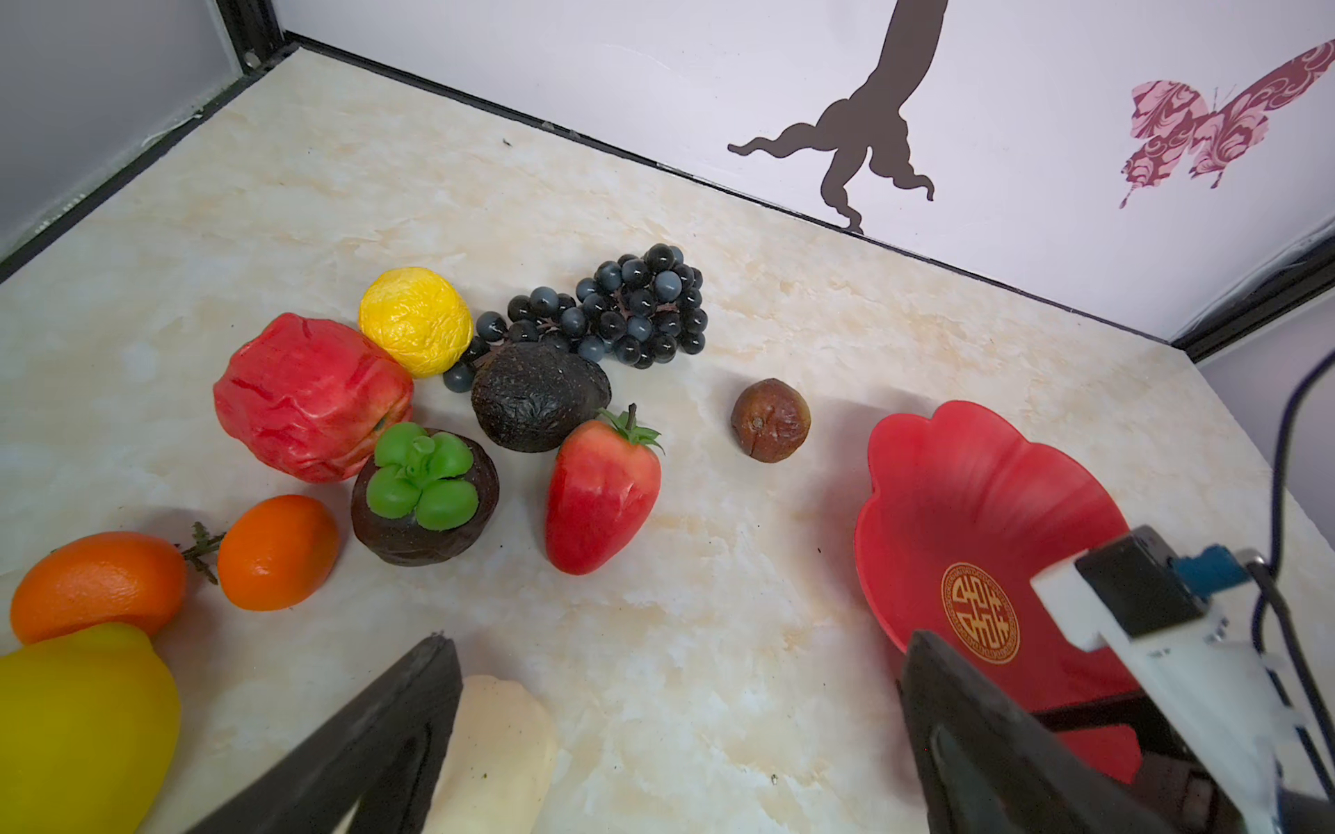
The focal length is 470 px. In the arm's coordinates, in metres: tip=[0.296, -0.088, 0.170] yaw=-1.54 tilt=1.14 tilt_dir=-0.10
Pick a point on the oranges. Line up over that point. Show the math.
Oranges: at (277, 553)
Going straight down, the gripper lands at: (575, 730)
Offset right in the picture ≈ -0.130 m
Offset up in the picture ≈ 0.049 m
Picture right, in the arm's axes = (cos(yaw), sin(yaw)) = (cos(-1.54), sin(-1.54)) = (0.031, -1.000)
Picture up, in the arm's axes = (-sin(yaw), cos(yaw)) = (1.000, 0.031)
Move = offset right * picture right + offset up * picture up = -0.130 * (0.031, -1.000) + 0.049 * (1.000, 0.031) = (0.045, 0.132) m
Goal = tip + move = (0.296, -0.088) + (0.045, 0.132) = (0.341, 0.044) m
Distance to move = sqrt(0.045^2 + 0.132^2) = 0.139 m
Lined up before moving (within 0.02 m)? 0.139 >= 0.02, so no
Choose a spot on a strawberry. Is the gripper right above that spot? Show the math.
Strawberry: at (604, 498)
Going straight down, the gripper lands at: (575, 730)
Offset right in the picture ≈ -0.001 m
Offset up in the picture ≈ 0.088 m
Picture right, in the arm's axes = (cos(yaw), sin(yaw)) = (cos(-1.54), sin(-1.54)) = (0.031, -1.000)
Picture up, in the arm's axes = (-sin(yaw), cos(yaw)) = (1.000, 0.031)
Move = offset right * picture right + offset up * picture up = -0.001 * (0.031, -1.000) + 0.088 * (1.000, 0.031) = (0.088, 0.004) m
Goal = tip + move = (0.296, -0.088) + (0.088, 0.004) = (0.384, -0.084) m
Distance to move = sqrt(0.088^2 + 0.004^2) = 0.088 m
Lined up (within 0.02 m)? 0.088 >= 0.02, so no
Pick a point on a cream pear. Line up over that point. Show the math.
Cream pear: at (498, 752)
Going straight down, the gripper lands at: (575, 730)
Offset right in the picture ≈ -0.031 m
Offset up in the picture ≈ -0.011 m
Picture right, in the arm's axes = (cos(yaw), sin(yaw)) = (cos(-1.54), sin(-1.54)) = (0.031, -1.000)
Picture up, in the arm's axes = (-sin(yaw), cos(yaw)) = (1.000, 0.031)
Move = offset right * picture right + offset up * picture up = -0.031 * (0.031, -1.000) + (-0.011) * (1.000, 0.031) = (-0.012, 0.031) m
Goal = tip + move = (0.296, -0.088) + (-0.012, 0.031) = (0.284, -0.057) m
Distance to move = sqrt((-0.012)^2 + 0.031^2) = 0.033 m
Lined up before moving (within 0.02 m)? 0.033 >= 0.02, so no
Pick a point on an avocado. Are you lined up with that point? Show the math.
Avocado: at (539, 397)
Going straight down, the gripper lands at: (575, 730)
Offset right in the picture ≈ -0.042 m
Offset up in the picture ≈ 0.129 m
Picture right, in the arm's axes = (cos(yaw), sin(yaw)) = (cos(-1.54), sin(-1.54)) = (0.031, -1.000)
Picture up, in the arm's axes = (-sin(yaw), cos(yaw)) = (1.000, 0.031)
Move = offset right * picture right + offset up * picture up = -0.042 * (0.031, -1.000) + 0.129 * (1.000, 0.031) = (0.128, 0.046) m
Goal = tip + move = (0.296, -0.088) + (0.128, 0.046) = (0.424, -0.042) m
Distance to move = sqrt(0.128^2 + 0.046^2) = 0.136 m
Lined up (within 0.02 m)? 0.136 >= 0.02, so no
